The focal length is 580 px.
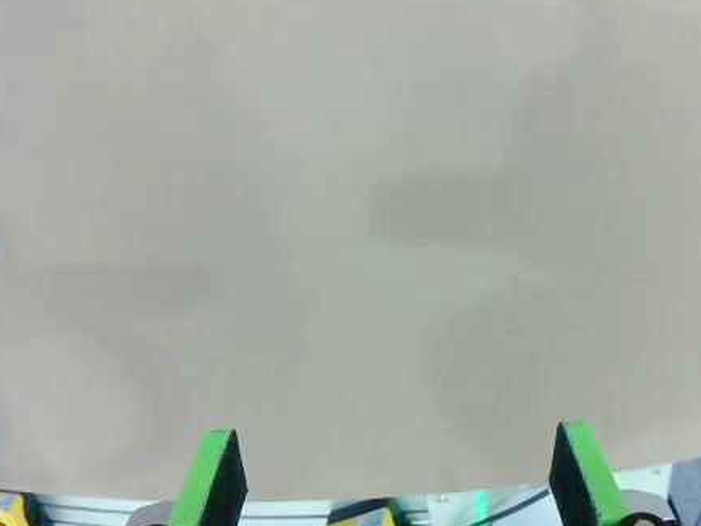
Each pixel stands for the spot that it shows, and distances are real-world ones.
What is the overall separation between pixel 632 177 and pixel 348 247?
0.152 m

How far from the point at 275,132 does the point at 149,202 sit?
84 mm

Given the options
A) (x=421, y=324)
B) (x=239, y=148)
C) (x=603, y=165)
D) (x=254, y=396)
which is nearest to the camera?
(x=603, y=165)

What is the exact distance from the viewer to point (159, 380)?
14.13 inches

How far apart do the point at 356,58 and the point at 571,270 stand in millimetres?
154

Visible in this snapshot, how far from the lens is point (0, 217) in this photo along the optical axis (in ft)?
1.084

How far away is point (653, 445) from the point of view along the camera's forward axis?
32.7 cm

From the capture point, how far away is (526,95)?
26.2 cm

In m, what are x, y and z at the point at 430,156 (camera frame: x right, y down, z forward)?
(0.039, -0.052, 0.280)

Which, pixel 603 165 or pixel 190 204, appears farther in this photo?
pixel 190 204

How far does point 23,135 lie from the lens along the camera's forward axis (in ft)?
1.006

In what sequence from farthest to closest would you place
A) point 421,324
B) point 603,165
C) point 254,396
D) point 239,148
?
point 254,396 → point 421,324 → point 239,148 → point 603,165

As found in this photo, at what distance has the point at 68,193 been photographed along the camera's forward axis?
31.7 cm

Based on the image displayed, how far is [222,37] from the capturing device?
0.272 metres

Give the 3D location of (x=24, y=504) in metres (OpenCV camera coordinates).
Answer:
(-0.422, 0.303, 0.621)

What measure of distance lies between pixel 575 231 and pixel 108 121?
0.257 metres

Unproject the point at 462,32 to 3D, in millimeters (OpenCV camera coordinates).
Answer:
(51, -108, 255)

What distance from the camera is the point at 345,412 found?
34.7 centimetres

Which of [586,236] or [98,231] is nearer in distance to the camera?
[586,236]

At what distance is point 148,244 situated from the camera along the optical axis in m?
0.322

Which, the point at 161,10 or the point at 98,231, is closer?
the point at 161,10

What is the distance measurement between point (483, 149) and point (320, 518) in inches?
17.64

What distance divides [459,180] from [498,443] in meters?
0.168
